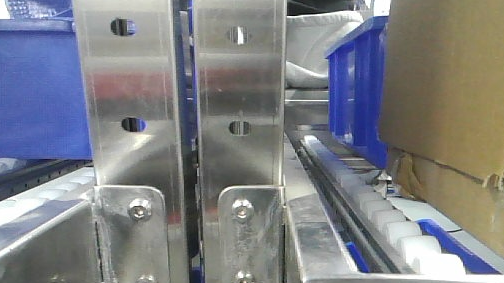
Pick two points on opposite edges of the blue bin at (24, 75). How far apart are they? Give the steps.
True size ~ 19.1 cm
Edge pixels: (24, 20), (24, 158)
Apparent size = 158 - 20 = 138 px
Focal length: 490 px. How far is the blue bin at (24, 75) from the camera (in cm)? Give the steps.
Depth = focal length * true size / apparent size = 490 * 19.1 / 138 = 67.8 cm
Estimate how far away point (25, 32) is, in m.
0.632
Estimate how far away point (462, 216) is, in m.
0.356
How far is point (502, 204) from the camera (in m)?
0.293
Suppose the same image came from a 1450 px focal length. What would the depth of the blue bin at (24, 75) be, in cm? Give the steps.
Depth = focal length * true size / apparent size = 1450 * 19.1 / 138 = 200.7 cm
